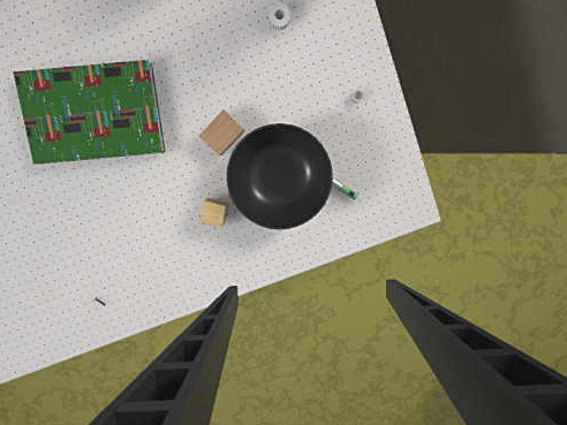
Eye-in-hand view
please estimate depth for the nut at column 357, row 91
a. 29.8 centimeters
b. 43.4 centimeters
b.
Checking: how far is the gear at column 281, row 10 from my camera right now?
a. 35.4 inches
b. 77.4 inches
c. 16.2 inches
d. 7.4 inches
c.
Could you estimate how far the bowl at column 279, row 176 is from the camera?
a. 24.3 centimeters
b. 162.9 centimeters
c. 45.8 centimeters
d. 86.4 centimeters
c.
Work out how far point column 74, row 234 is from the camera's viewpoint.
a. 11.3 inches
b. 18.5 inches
b.
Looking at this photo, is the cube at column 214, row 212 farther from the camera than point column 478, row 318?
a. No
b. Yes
a.
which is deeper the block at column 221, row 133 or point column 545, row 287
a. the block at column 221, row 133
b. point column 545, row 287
b.
